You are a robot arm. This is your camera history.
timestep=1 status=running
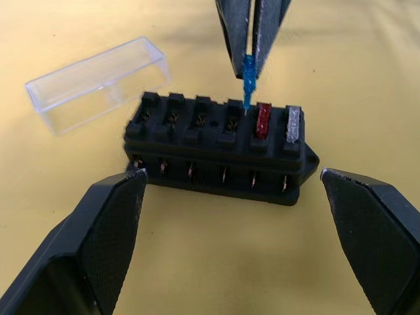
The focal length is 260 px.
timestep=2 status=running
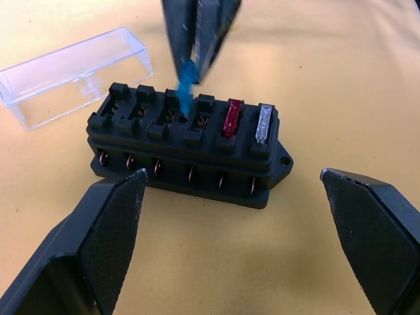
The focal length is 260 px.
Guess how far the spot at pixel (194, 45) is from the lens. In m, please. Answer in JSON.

{"estimate_m": 0.103}

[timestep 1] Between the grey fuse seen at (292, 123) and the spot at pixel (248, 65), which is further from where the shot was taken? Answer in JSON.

{"estimate": "grey fuse seen at (292, 123)"}

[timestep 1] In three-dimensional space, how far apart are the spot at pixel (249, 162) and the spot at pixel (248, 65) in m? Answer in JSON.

{"estimate_m": 0.045}

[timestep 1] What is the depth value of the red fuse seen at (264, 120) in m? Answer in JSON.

{"estimate_m": 0.125}

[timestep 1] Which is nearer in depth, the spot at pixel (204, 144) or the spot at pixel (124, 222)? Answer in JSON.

{"estimate": "spot at pixel (124, 222)"}

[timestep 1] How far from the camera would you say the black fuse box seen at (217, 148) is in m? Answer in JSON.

{"estimate_m": 0.125}

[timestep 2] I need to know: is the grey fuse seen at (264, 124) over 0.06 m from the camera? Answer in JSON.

{"estimate": true}

